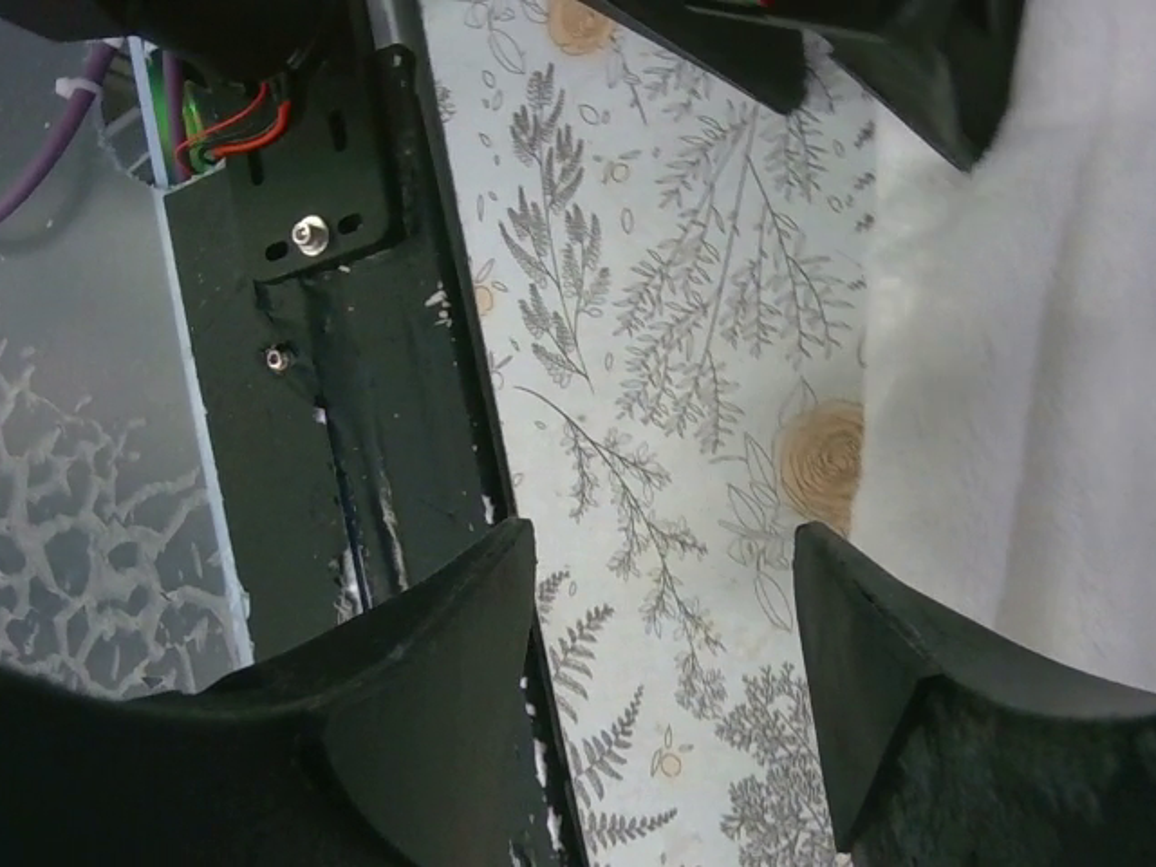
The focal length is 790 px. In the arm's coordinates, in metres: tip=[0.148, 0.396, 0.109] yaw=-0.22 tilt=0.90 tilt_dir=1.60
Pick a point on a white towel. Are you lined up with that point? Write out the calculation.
White towel: at (1146, 452)
Going straight down, the gripper lands at: (768, 491)
Gap right in the picture ≈ 0.102 m
Gap up in the picture ≈ 0.014 m
Picture right, in the arm's axes = (cos(yaw), sin(yaw)) = (cos(-0.22), sin(-0.22)) = (0.976, -0.218)
Picture up, in the arm's axes = (-sin(yaw), cos(yaw)) = (0.218, 0.976)
Move = gap right · picture right + gap up · picture up = 0.102 · (0.976, -0.218) + 0.014 · (0.218, 0.976) = (0.103, -0.009) m
Target = tip + move = (0.148, 0.396) + (0.103, -0.009) = (0.251, 0.387) m
Length of the move = √(0.103² + (-0.009)²) = 0.103 m
Lined up (within 0.02 m)? 0.103 ≥ 0.02, so no
